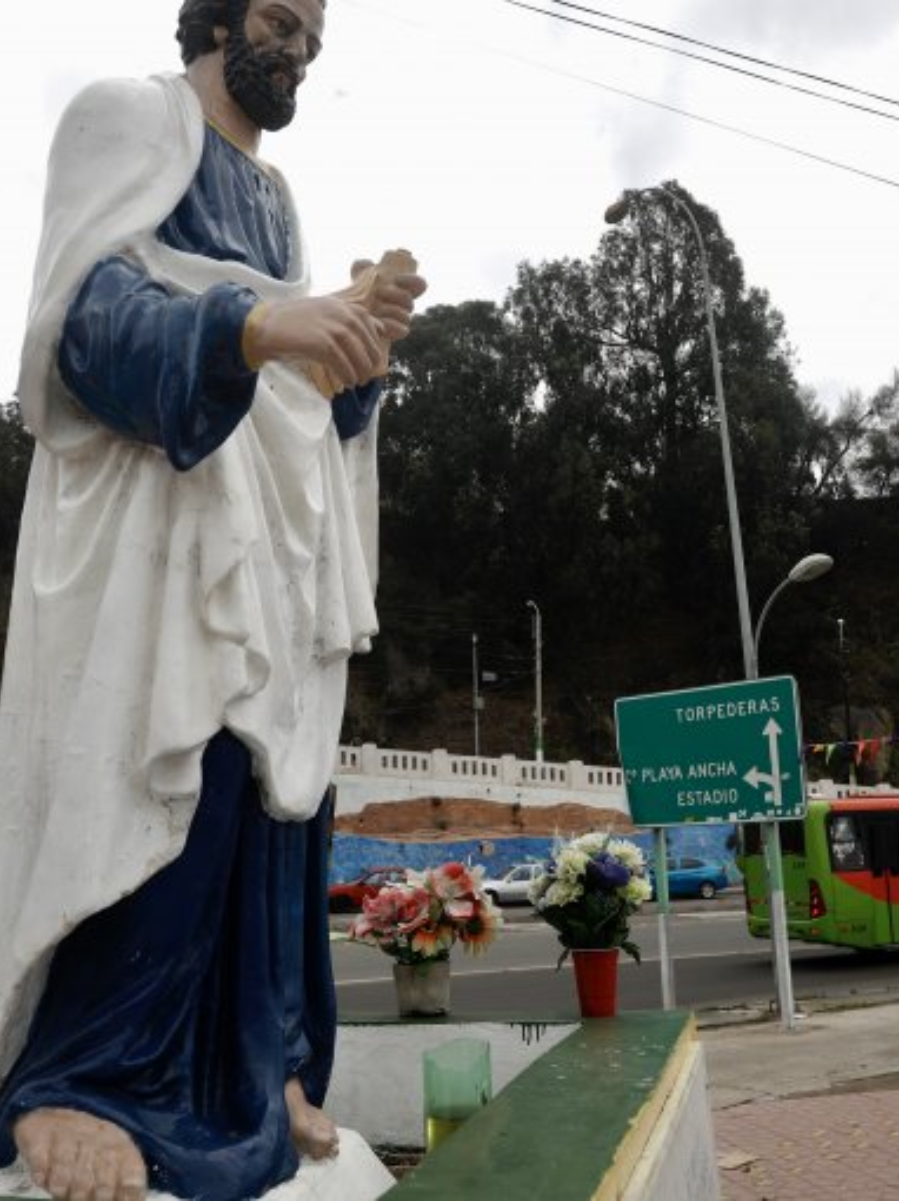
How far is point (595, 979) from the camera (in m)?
3.917
